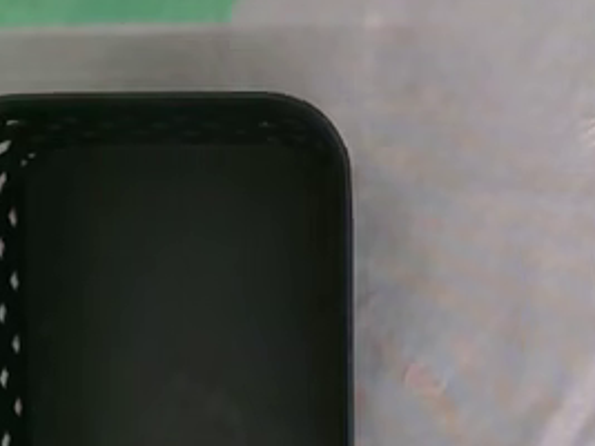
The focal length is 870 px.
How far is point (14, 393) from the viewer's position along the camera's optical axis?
0.336 meters

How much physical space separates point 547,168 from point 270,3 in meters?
0.124

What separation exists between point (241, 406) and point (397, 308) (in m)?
0.073

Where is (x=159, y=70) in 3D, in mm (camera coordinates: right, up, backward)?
(-52, 58, -351)

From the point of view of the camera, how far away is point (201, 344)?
1.126 ft

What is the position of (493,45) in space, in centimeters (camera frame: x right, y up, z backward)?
(7.7, 6.8, -33.9)

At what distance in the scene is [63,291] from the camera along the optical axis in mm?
350

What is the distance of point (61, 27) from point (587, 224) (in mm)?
218

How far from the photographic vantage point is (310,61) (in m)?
0.345

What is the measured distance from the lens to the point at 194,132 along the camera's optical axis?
12.99 inches

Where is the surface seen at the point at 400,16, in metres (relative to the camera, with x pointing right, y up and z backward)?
(0.040, 0.079, -0.343)

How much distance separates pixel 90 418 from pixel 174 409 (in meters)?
0.034

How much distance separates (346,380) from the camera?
28.6cm

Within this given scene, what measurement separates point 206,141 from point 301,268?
60 mm

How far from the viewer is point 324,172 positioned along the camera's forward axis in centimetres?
34.0

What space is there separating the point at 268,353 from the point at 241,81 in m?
0.106

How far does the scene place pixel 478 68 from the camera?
33.9 centimetres

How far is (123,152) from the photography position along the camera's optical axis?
350mm
